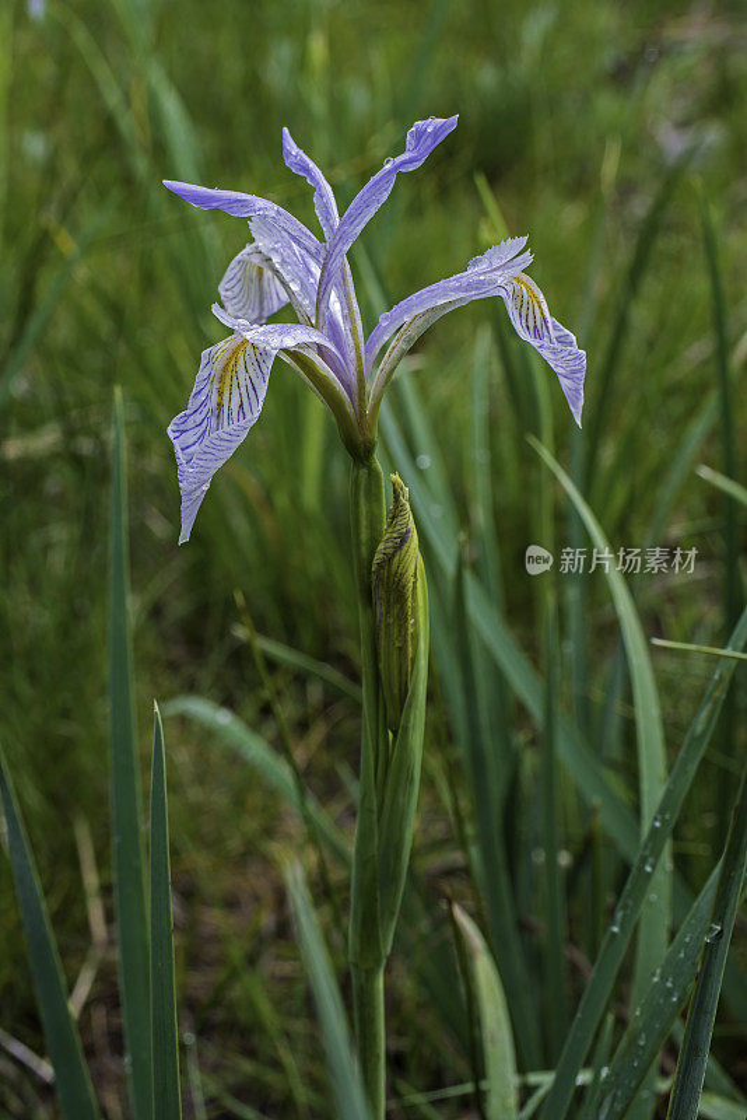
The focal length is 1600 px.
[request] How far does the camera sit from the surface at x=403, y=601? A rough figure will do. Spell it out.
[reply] two hundred eighty-six millimetres
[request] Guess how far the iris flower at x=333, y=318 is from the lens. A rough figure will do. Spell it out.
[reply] two hundred ninety-nine millimetres
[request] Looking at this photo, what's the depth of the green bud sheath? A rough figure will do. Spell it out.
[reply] two hundred eighty-six millimetres
